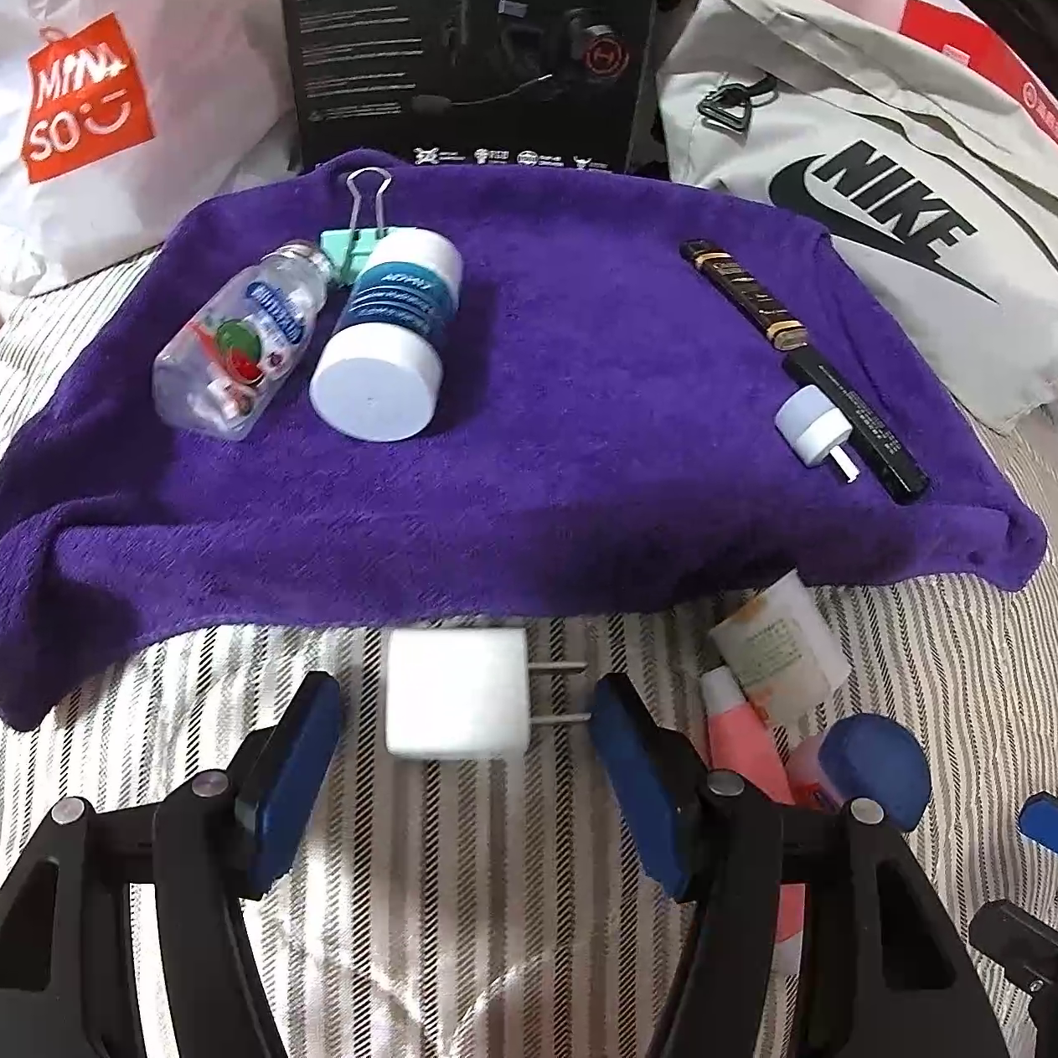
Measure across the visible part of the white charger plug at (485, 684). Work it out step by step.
True size ~ 2.7 cm
Opposite edges: (485, 628), (487, 759)
Size in pixels = sqrt((487 - 485)**2 + (759 - 628)**2) = 131 px
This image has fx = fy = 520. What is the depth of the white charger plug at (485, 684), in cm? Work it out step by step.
Distance from the camera = focal length * true size / size in pixels = 520 * 2.7 / 131 = 10.7 cm
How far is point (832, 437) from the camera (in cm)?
13.6
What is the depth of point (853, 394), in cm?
15.9
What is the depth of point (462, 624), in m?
0.13
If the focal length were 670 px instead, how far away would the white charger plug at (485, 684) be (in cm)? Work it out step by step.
Distance from the camera = focal length * true size / size in pixels = 670 * 2.7 / 131 = 13.8 cm
